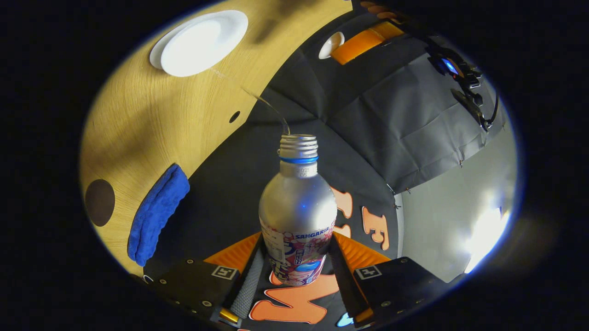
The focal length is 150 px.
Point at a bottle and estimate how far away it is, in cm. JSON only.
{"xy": [297, 210], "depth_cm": 8.6}
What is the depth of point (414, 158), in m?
0.819
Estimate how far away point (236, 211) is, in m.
0.374
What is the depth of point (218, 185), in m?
0.392
